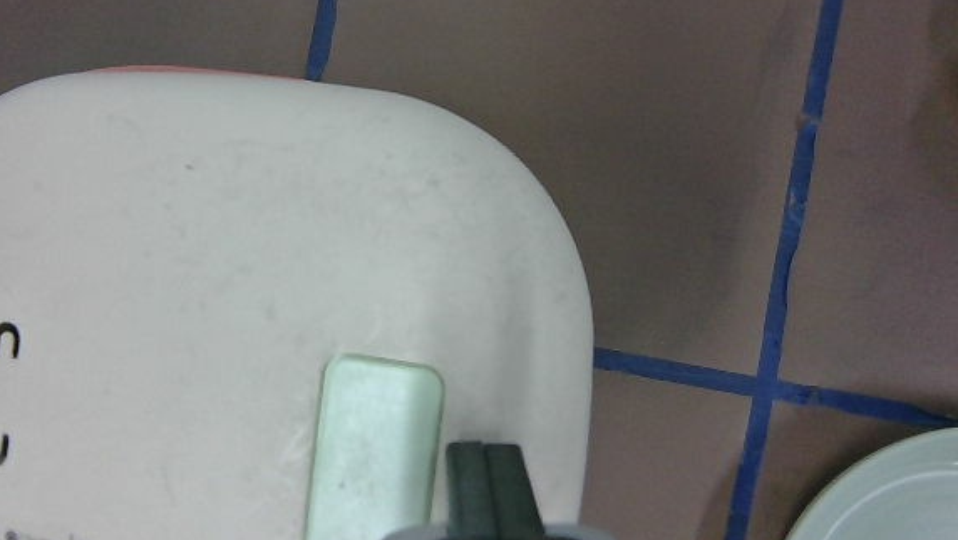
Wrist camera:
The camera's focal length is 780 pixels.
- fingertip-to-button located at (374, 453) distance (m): 0.041
